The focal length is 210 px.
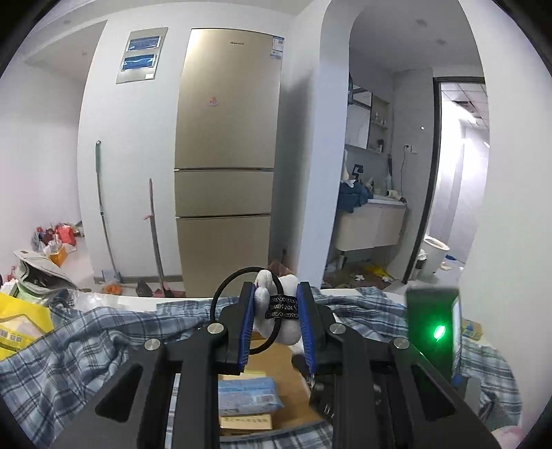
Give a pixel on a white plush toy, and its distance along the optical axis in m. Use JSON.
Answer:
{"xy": [280, 313], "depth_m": 0.112}

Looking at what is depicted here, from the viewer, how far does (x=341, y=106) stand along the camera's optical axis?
116.5cm

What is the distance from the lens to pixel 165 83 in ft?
3.58

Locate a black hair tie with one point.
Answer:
(277,329)

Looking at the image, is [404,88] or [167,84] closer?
[167,84]

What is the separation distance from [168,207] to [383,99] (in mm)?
2266

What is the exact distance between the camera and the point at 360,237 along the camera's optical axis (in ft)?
5.24

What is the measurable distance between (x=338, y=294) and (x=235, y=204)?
0.77 m

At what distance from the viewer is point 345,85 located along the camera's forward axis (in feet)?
3.65

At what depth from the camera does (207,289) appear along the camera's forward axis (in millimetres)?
1231

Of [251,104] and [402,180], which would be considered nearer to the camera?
[251,104]

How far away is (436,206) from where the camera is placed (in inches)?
90.91

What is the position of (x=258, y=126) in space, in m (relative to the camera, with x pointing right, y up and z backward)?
(-0.090, 0.550, -1.000)

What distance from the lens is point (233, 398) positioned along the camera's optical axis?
172mm

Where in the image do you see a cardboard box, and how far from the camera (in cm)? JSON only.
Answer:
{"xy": [276, 359], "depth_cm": 30.3}

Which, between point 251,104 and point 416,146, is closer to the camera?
point 251,104

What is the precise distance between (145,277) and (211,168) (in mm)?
1189

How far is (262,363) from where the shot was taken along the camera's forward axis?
0.29 metres

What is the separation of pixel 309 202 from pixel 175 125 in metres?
1.10

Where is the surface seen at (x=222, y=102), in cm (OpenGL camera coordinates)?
(-26.7, 65.4, -89.0)

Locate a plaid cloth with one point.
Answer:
[86,345]
